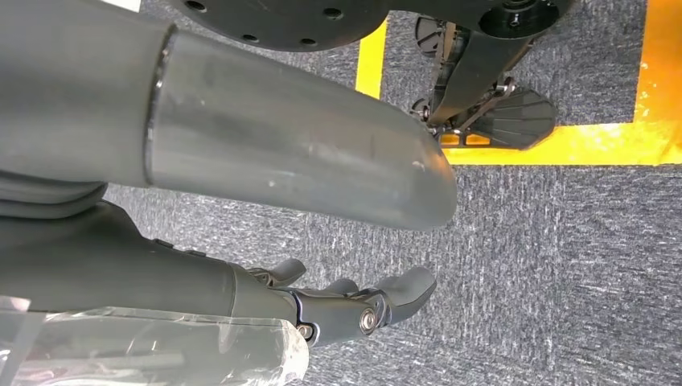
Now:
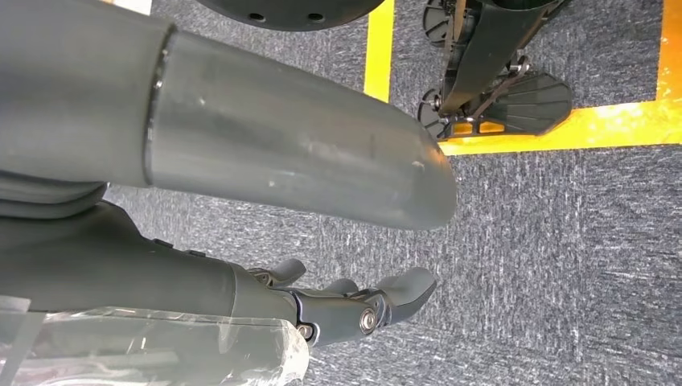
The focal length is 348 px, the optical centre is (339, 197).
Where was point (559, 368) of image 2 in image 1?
[532, 376]
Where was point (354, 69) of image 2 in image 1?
[345, 74]
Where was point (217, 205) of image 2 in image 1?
[203, 203]
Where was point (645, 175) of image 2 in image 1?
[620, 194]
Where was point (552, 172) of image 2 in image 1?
[534, 186]
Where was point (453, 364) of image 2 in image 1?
[431, 369]
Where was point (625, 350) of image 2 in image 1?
[594, 360]
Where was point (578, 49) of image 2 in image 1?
[563, 68]
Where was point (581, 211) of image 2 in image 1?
[559, 225]
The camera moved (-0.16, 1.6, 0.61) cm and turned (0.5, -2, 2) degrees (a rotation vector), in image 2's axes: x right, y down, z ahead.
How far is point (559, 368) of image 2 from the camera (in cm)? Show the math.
Same point in image 1: (532, 376)
Lens distortion: small
Without the rotation = (532, 376) rotated by (-0.5, 2, -2) degrees = (556, 376)
Parallax in y = 376 − 368 = 8 px, too small to triangulate
Estimated depth ≈ 52.5 cm
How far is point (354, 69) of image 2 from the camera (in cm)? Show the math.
Same point in image 1: (345, 74)
Lens distortion: small
Without the rotation = (345, 74) rotated by (-0.5, 2, -2) degrees = (353, 77)
Parallax in y = 77 − 69 = 8 px, too small to triangulate
Estimated depth ≈ 80.2 cm
